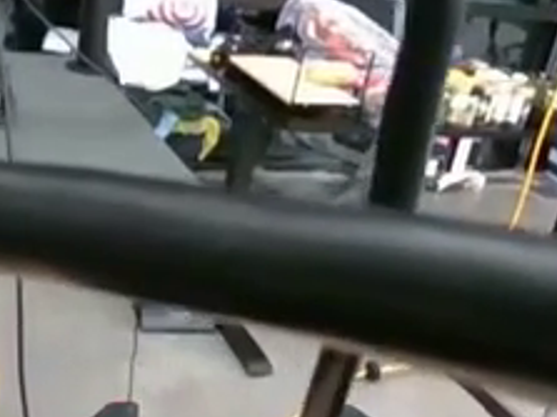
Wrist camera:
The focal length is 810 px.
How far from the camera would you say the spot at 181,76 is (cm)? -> 303.1
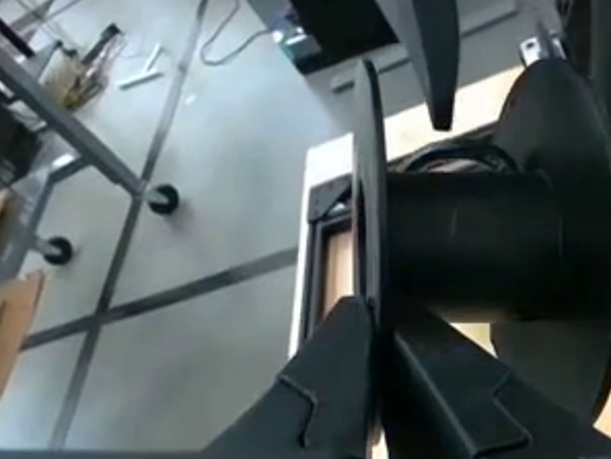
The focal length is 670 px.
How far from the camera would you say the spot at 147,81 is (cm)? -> 352.6
